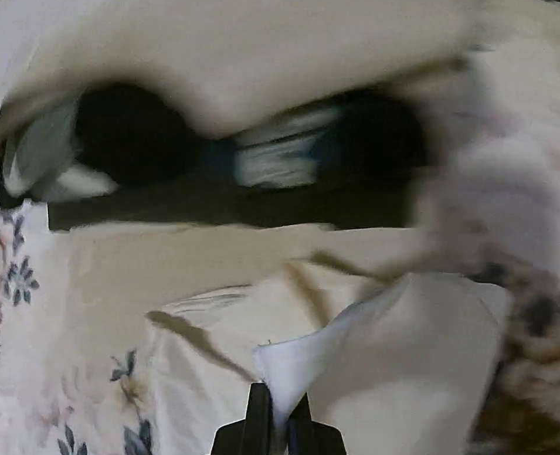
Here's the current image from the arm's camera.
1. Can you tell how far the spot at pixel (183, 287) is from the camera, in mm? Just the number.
279
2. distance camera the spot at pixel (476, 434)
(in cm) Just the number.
18.7
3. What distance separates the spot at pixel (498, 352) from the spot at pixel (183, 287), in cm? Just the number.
24.1
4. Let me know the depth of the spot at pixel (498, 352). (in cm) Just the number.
19.8
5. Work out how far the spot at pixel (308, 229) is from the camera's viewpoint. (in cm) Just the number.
26.0
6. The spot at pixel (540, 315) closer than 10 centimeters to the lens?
Nope
